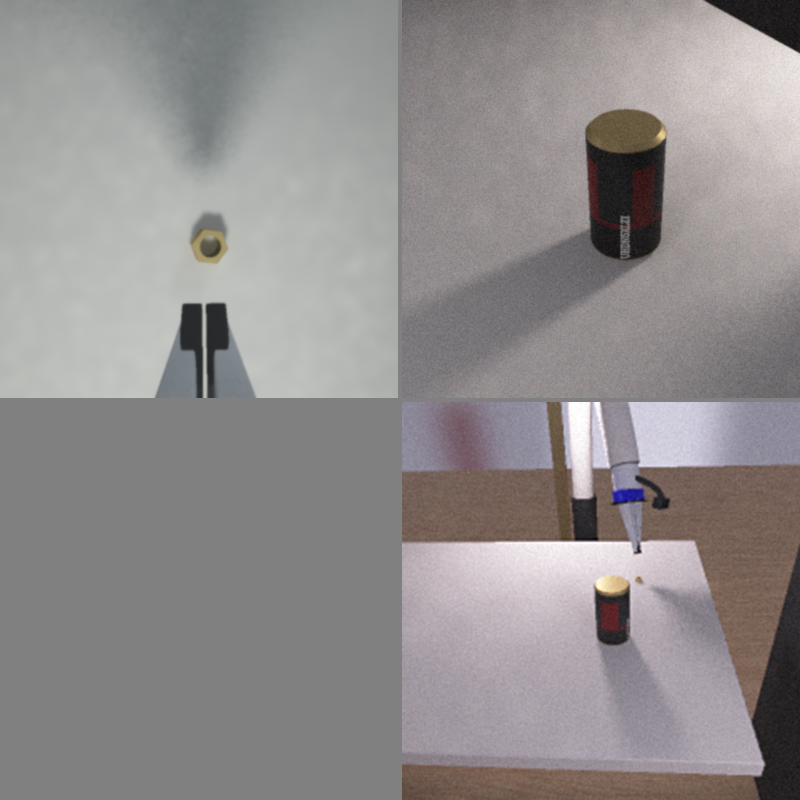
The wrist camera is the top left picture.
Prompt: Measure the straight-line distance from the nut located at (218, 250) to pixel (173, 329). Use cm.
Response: 4.6 cm.

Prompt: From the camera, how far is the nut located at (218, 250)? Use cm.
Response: 17.2 cm.

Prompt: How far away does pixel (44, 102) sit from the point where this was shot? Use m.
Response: 0.162 m.

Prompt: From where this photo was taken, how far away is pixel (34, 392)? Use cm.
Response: 16.0 cm.

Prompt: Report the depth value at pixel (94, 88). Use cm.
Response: 16.7 cm.

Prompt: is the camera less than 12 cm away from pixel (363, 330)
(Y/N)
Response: N.

